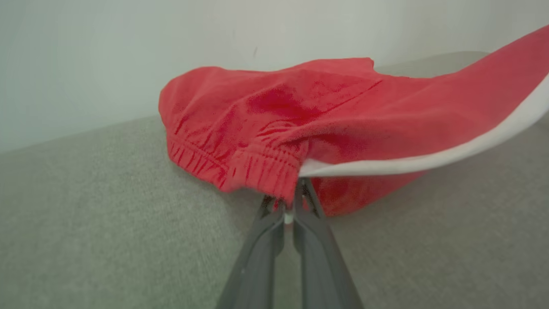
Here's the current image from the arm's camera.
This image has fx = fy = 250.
> Which is nearer to the camera, would you say: the spot at pixel (87, 44) or the spot at pixel (322, 24)?
the spot at pixel (87, 44)
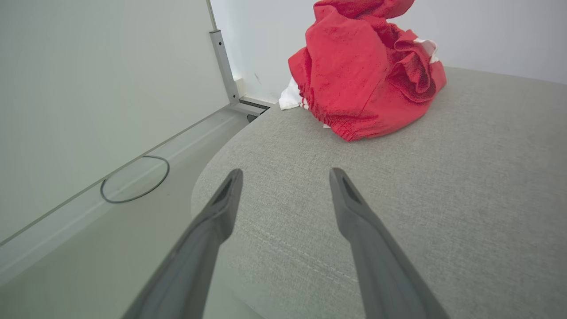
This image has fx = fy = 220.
> Which is nearer to the camera, would you say: the spot at pixel (166, 92) or the garment at (363, 75)?
the garment at (363, 75)
